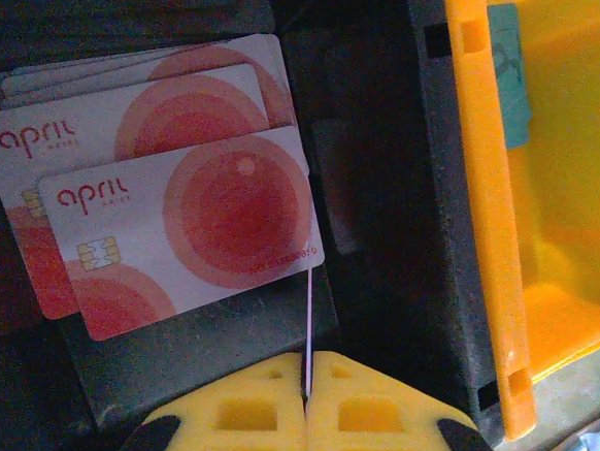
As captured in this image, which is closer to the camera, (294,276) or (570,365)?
(294,276)

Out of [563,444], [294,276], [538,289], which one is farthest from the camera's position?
[563,444]

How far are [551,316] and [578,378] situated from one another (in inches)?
3.63

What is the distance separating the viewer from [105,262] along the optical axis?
0.423 ft

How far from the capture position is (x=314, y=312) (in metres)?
0.17

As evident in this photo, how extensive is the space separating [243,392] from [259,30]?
11.9cm

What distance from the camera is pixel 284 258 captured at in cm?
15.2

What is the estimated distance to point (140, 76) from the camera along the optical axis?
127mm

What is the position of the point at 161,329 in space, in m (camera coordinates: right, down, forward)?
(-0.049, 0.037, 0.144)

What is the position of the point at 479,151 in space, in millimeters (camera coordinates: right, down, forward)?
(42, -17, 94)

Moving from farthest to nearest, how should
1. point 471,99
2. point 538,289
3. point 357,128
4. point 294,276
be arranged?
point 538,289, point 294,276, point 357,128, point 471,99

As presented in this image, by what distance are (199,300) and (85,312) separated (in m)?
0.04

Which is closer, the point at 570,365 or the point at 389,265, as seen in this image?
the point at 389,265

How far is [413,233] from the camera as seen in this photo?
0.11 meters

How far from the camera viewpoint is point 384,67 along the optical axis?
0.10m

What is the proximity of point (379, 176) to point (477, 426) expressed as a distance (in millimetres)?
71

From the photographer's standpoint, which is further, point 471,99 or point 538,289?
point 538,289

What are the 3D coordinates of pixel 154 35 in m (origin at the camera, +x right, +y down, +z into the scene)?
(-0.046, -0.060, 0.126)

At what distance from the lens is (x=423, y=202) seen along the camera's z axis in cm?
9.9

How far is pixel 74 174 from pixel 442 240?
10.8 cm

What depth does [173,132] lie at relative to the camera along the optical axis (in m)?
0.13

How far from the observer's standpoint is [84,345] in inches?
5.28

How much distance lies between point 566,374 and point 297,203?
21.0 cm
